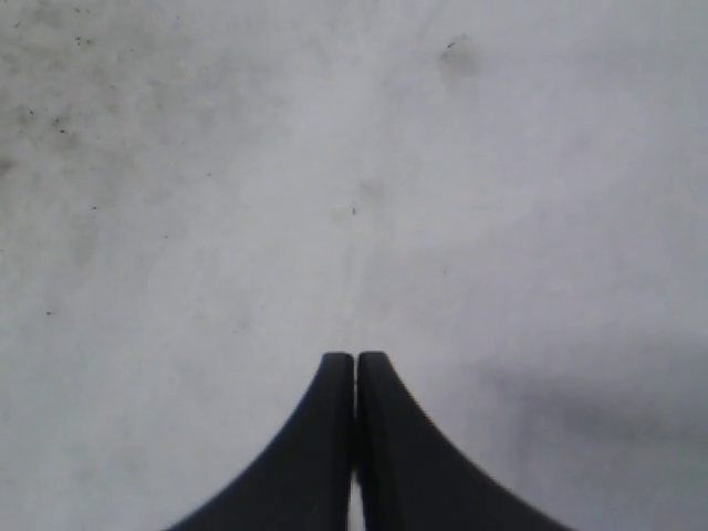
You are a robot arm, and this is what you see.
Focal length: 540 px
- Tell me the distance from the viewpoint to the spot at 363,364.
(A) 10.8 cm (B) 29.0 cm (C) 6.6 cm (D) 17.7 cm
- (A)
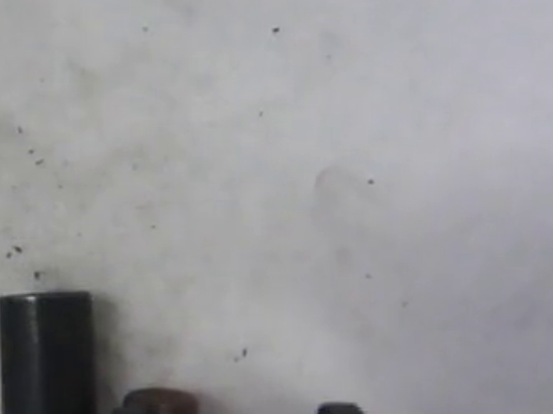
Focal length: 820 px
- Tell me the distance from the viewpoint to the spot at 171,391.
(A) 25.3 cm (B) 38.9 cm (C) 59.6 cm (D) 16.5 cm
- (D)
